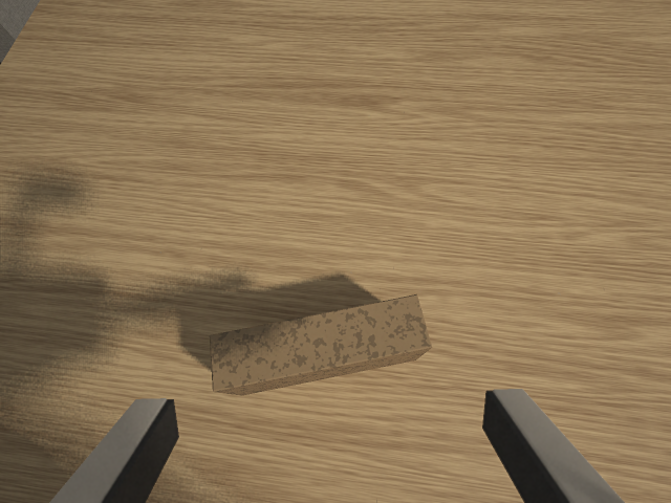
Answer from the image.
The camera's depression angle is 67 deg.
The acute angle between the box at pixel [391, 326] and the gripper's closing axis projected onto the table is 9 deg.
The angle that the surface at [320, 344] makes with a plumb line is 90 deg.
